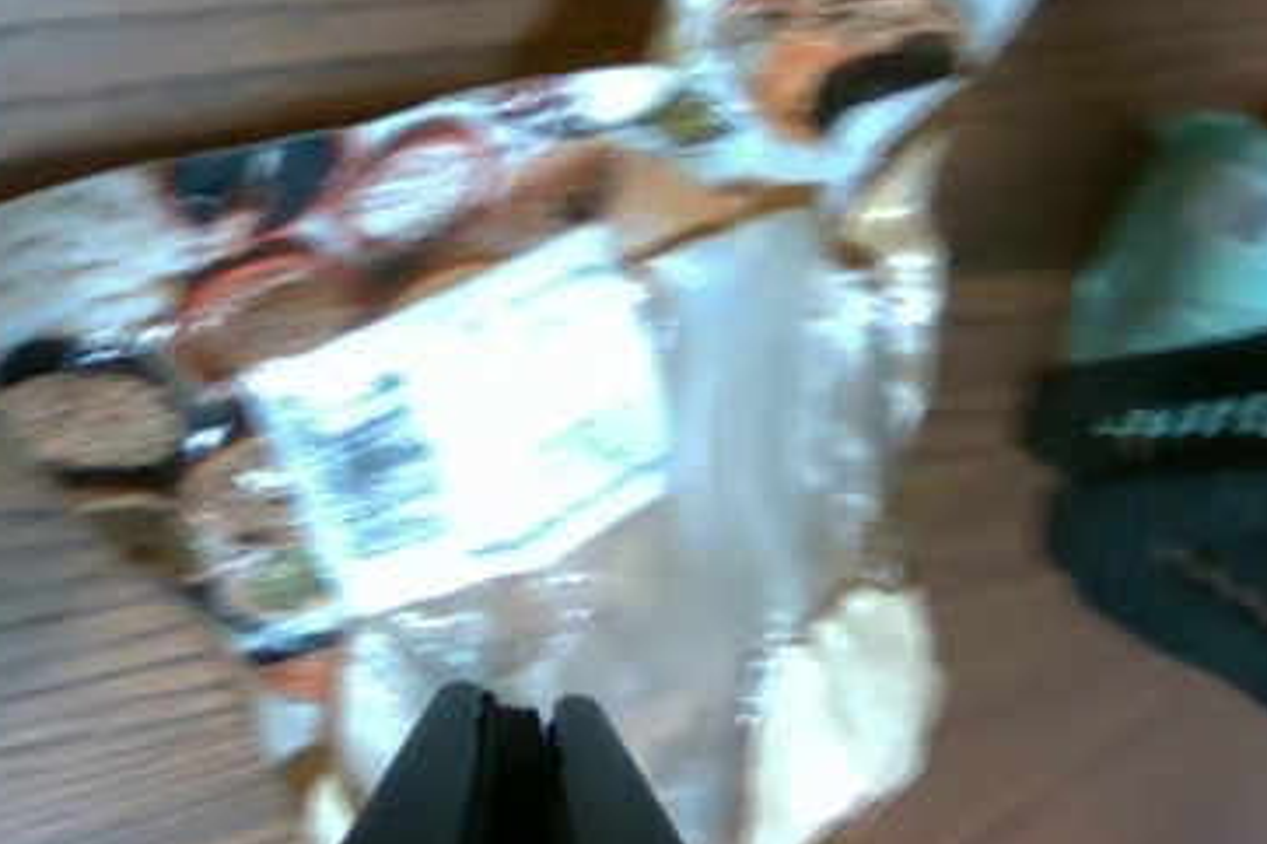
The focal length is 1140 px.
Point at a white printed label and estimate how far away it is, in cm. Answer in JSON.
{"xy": [467, 425], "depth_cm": 16.3}
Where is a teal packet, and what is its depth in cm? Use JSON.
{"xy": [1254, 246], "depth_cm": 24.1}
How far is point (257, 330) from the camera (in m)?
0.147
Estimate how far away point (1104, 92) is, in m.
0.249
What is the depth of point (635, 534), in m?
0.184
